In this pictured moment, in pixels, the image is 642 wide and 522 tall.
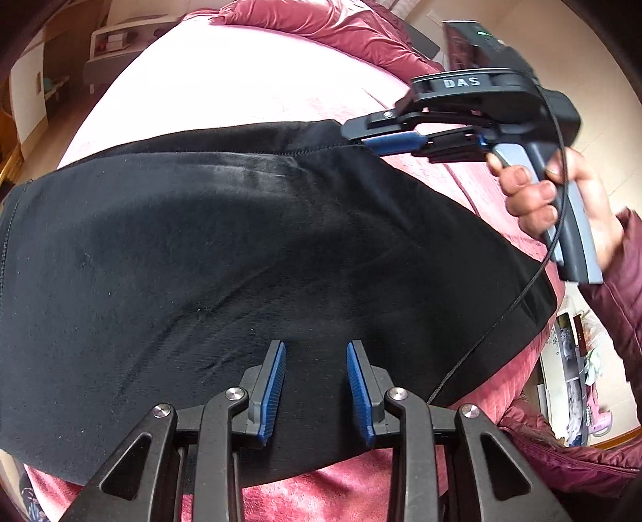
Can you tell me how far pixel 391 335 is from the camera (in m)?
0.172

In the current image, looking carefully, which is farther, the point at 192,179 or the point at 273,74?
the point at 273,74

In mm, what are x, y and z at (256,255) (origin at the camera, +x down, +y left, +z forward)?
(-16, 37, 152)

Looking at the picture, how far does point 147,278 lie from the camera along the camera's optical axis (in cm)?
12.0

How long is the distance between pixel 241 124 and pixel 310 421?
0.881ft

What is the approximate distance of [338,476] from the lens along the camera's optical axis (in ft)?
0.414

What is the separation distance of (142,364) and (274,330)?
80mm

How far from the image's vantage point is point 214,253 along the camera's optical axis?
5.56 inches

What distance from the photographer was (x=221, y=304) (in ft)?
0.445

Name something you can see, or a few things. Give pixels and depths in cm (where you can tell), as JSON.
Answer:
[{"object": "crumpled pink blanket", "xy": [332, 24]}, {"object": "pink bed", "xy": [240, 84], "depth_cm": 25.3}]

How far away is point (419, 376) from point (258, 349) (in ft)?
0.403

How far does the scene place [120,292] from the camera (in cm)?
11.0

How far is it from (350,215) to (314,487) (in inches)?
8.06

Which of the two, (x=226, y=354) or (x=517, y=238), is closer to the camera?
(x=226, y=354)

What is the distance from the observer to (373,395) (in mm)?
77

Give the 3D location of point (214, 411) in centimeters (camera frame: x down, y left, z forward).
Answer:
(4.1, 3.2, 6.5)

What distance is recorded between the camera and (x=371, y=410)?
71 mm

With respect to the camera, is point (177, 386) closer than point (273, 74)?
Yes
